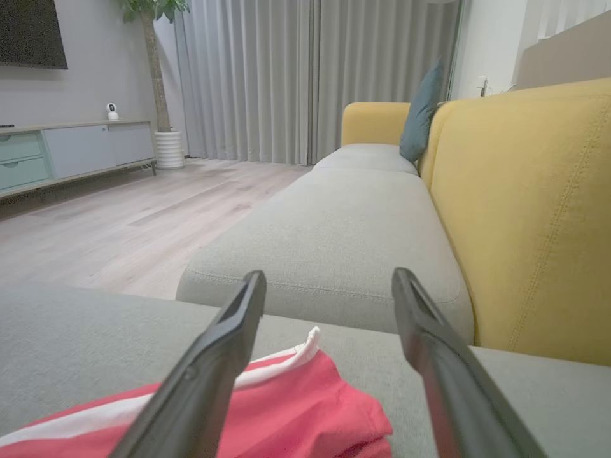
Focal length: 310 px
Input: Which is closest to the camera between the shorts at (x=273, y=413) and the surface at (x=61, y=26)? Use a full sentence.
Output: Looking at the shorts at (x=273, y=413) and the surface at (x=61, y=26), what sits nearer the lens is the shorts at (x=273, y=413).
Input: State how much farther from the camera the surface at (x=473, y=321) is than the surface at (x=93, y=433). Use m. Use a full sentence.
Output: Relative to the surface at (x=93, y=433), the surface at (x=473, y=321) is further back by 0.34 metres.
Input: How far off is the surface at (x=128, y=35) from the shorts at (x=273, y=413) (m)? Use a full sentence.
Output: Between the shorts at (x=273, y=413) and the surface at (x=128, y=35), the distance is 3.83 metres.
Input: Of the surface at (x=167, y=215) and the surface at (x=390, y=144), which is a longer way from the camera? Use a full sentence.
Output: Seen from the camera, of the surface at (x=167, y=215) and the surface at (x=390, y=144) the further one is the surface at (x=390, y=144).
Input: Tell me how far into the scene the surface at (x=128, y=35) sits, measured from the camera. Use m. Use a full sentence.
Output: The distance between the lens and the surface at (x=128, y=35) is 3.10 metres.
